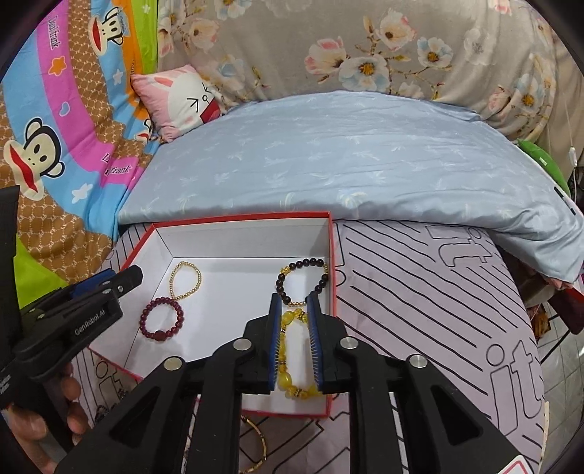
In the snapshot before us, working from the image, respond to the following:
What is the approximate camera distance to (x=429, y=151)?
400 mm

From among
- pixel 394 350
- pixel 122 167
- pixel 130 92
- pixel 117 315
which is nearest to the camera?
pixel 117 315

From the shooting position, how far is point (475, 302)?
0.18 meters

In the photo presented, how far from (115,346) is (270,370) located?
8.88 inches

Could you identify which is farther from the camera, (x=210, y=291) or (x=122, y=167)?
(x=122, y=167)

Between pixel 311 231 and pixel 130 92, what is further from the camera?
pixel 130 92

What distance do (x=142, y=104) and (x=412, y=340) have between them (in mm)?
1069

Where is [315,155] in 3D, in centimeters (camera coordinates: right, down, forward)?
(4.3, -16.9, 40.2)

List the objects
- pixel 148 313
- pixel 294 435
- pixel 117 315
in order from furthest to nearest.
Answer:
pixel 148 313, pixel 294 435, pixel 117 315

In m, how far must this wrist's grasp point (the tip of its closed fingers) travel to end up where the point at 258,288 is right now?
0.12

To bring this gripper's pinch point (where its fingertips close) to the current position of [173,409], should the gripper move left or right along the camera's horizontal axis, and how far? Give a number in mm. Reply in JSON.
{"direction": "left", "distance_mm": 36}

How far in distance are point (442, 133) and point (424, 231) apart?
47.4cm

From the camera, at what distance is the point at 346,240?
0.919 feet

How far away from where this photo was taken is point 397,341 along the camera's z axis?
179mm

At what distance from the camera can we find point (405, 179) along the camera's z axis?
314mm

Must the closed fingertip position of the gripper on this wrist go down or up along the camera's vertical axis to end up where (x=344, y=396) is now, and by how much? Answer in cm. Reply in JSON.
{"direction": "down", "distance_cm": 8.8}

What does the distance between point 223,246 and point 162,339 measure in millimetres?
135

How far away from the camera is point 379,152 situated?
0.39 m

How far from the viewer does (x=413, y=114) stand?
628 millimetres

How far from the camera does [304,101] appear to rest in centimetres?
79.4

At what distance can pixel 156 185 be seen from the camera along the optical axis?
418mm

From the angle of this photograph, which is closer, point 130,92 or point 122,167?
point 122,167

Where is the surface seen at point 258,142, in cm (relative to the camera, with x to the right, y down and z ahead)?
(-8.3, -24.7, 49.8)

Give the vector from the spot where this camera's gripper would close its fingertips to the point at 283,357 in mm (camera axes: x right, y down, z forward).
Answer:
(-10, 62, 52)

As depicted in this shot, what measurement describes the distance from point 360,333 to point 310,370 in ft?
0.19

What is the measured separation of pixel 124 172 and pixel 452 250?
69.1 cm

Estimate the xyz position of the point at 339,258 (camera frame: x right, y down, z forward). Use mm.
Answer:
(55, 15, 261)
